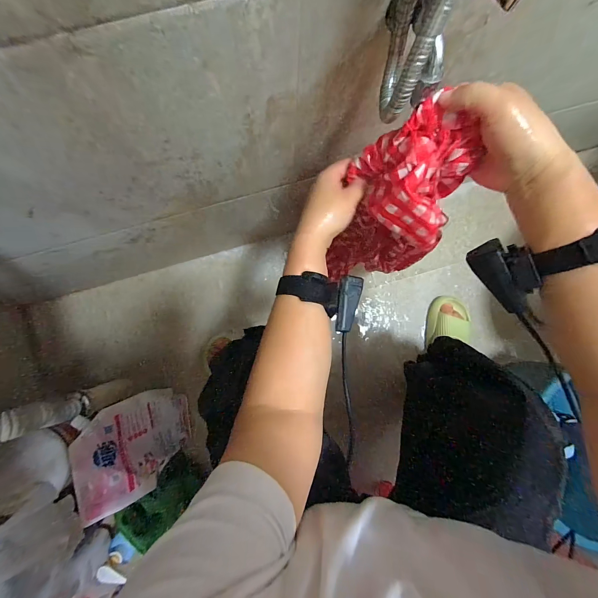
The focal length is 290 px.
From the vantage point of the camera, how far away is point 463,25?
27.5 centimetres

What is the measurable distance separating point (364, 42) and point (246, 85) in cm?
11.3

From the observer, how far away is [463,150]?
26.6 cm

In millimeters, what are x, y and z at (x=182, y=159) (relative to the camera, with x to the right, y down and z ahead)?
(-142, -169, 350)

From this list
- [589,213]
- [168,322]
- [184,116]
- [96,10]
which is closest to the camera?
[96,10]

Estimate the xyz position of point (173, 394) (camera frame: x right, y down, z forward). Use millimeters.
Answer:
(-314, 240, 720)

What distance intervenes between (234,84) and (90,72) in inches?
4.43

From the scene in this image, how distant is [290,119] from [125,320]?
26.90 inches

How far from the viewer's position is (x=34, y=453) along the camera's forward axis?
0.513m

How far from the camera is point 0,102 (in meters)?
0.219

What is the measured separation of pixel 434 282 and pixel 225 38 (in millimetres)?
734

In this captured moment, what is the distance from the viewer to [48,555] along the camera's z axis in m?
0.303

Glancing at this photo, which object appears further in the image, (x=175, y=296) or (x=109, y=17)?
(x=175, y=296)

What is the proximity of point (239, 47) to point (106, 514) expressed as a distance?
744mm

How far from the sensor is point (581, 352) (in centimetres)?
24.9

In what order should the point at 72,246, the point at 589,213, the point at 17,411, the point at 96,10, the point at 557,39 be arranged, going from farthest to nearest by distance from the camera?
the point at 72,246, the point at 17,411, the point at 557,39, the point at 589,213, the point at 96,10

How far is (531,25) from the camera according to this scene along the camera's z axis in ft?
0.983

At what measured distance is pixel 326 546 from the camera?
0.220 meters

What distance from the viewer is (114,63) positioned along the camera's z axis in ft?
0.707

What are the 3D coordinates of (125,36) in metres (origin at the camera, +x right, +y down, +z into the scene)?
(-0.121, -0.183, 0.201)

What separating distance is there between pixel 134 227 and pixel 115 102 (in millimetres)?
282

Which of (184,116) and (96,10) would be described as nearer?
(96,10)

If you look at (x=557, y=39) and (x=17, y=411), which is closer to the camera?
(x=557, y=39)
